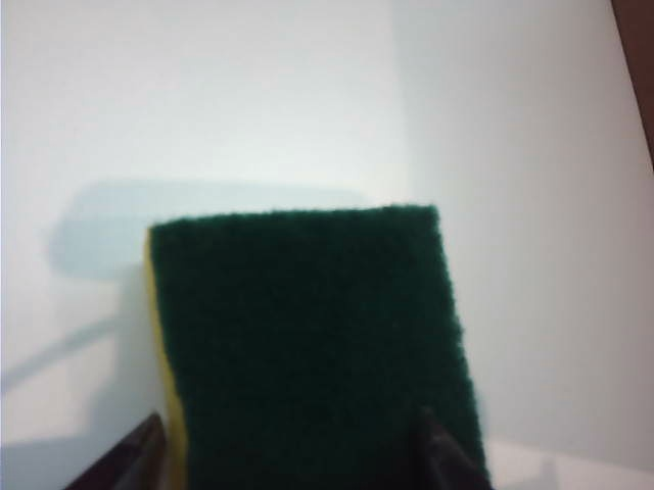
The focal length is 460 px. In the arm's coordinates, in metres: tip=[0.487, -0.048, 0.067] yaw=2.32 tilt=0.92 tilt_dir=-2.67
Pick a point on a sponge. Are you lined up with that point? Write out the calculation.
Sponge: at (312, 347)
Going straight down, the gripper lands at: (290, 431)
Gap right in the picture ≈ 0.002 m
Gap up in the picture ≈ 0.016 m
Picture right, in the arm's axes = (cos(yaw), sin(yaw)) = (cos(2.32), sin(2.32)) = (-0.681, 0.732)
Picture up, in the arm's axes = (-sin(yaw), cos(yaw)) = (-0.732, -0.681)
Move = gap right · picture right + gap up · picture up = 0.002 · (-0.681, 0.732) + 0.016 · (-0.732, -0.681) = (-0.013, -0.009) m
Goal = tip + move = (0.487, -0.048) + (-0.013, -0.009) = (0.474, -0.057) m
Length of the move = √((-0.013)² + (-0.009)²) = 0.016 m
Lined up (within 0.02 m)? 0.016 < 0.02, so yes
